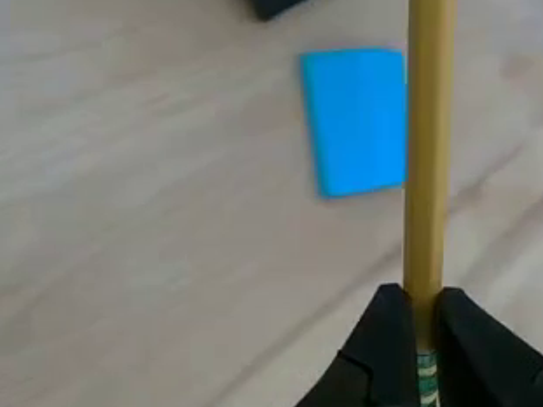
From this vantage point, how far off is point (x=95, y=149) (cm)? It's roughly 23.8 cm from the lens.
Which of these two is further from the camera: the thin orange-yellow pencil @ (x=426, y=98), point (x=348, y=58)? Looks like point (x=348, y=58).
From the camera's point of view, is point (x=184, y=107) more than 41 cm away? No
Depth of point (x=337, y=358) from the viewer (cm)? It's 7.4 cm away.
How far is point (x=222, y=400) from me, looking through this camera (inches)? Somewhere near 10.2 in.
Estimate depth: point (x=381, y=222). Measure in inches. I'd estimate 12.4 in.
